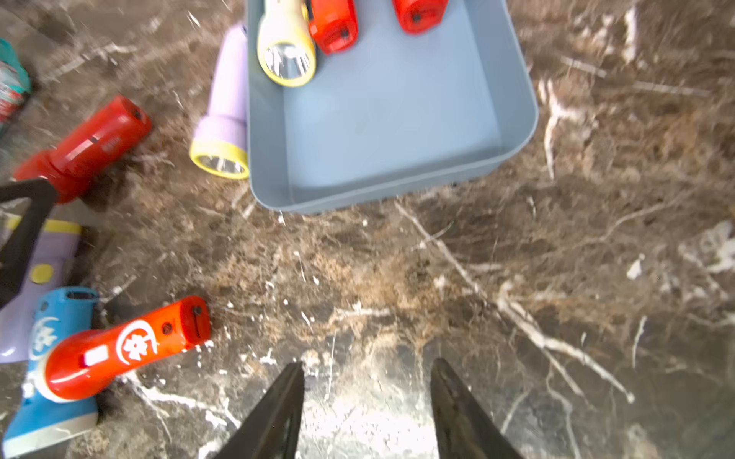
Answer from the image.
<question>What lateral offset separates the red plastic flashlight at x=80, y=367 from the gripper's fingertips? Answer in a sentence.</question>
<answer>Laterally, the red plastic flashlight at x=80, y=367 lies away from the gripper tips by 21.6 cm to the left.</answer>
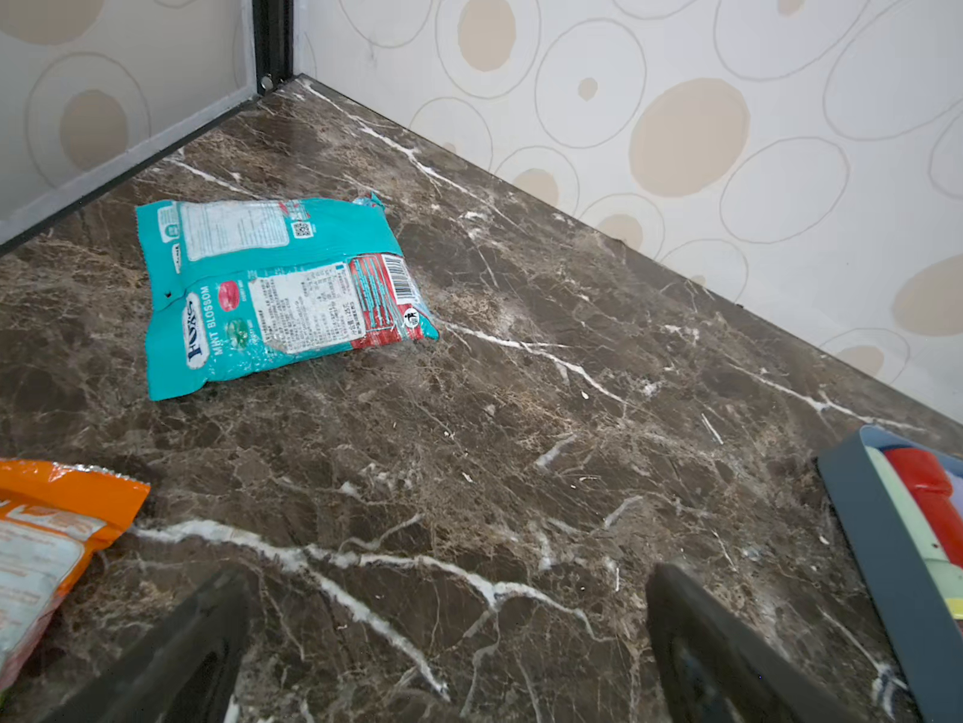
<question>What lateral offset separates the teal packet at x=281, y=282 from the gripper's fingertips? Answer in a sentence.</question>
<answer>Laterally, the teal packet at x=281, y=282 lies away from the gripper tips by 10.0 cm to the left.</answer>
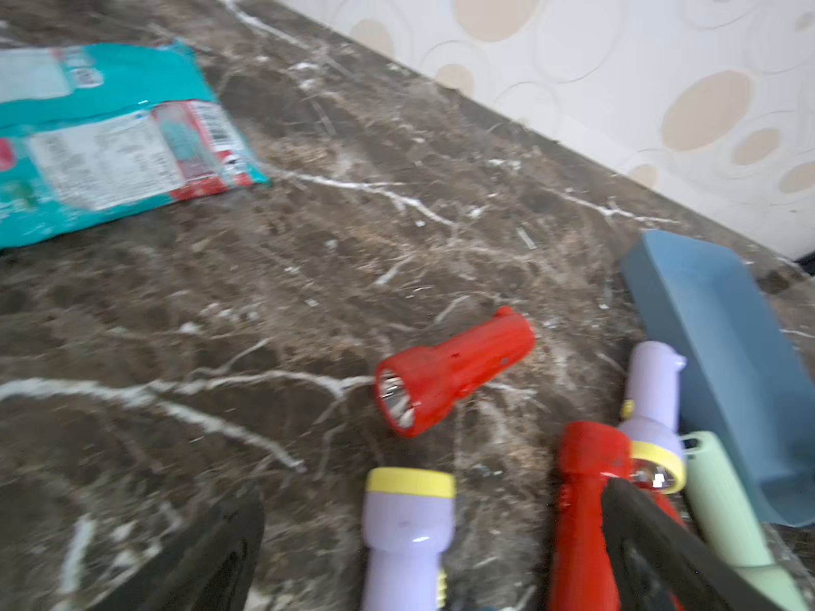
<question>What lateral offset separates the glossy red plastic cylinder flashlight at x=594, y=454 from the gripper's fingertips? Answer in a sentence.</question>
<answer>Laterally, the glossy red plastic cylinder flashlight at x=594, y=454 lies away from the gripper tips by 10.6 cm to the right.</answer>
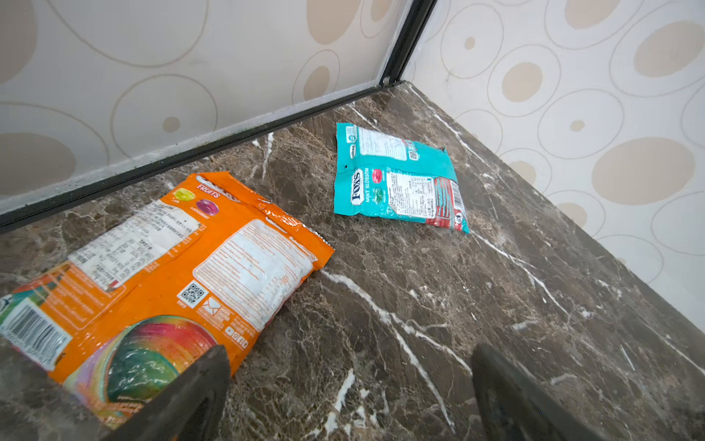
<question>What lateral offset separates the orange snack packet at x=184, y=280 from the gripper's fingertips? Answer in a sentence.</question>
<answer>Laterally, the orange snack packet at x=184, y=280 lies away from the gripper tips by 9.9 cm to the left.</answer>
